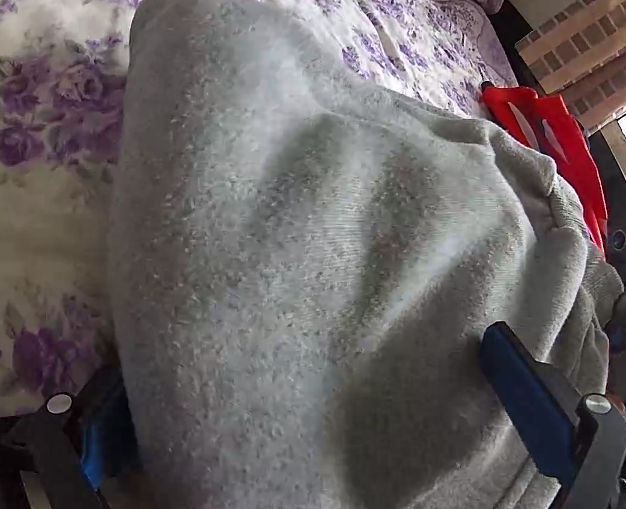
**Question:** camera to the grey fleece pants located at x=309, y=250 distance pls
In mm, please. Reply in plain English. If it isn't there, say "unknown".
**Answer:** The range from the camera to the grey fleece pants located at x=309, y=250 is 95 mm.

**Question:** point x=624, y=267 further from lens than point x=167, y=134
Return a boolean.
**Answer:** true

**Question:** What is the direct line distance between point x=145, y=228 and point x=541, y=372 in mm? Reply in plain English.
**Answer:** The vector from point x=145, y=228 to point x=541, y=372 has a length of 105 mm.

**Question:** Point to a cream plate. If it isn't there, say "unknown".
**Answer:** unknown

